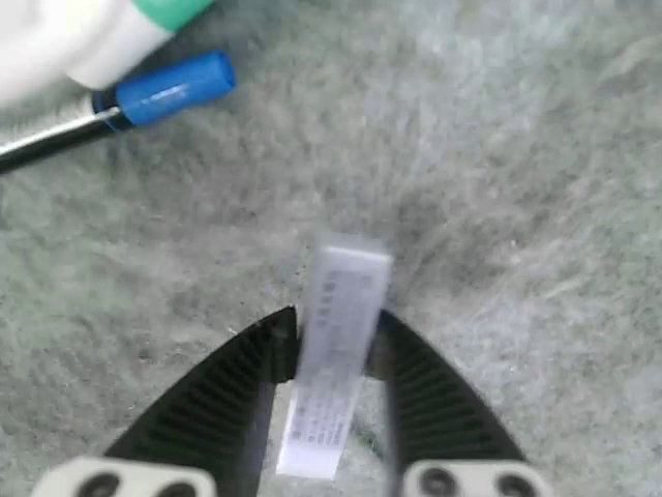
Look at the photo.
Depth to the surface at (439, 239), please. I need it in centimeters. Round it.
13

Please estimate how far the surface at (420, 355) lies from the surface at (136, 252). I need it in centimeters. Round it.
9

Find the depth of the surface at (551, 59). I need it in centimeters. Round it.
11

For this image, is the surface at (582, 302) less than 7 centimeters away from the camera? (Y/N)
N

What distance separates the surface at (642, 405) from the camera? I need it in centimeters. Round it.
17

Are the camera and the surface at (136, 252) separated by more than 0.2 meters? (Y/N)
N

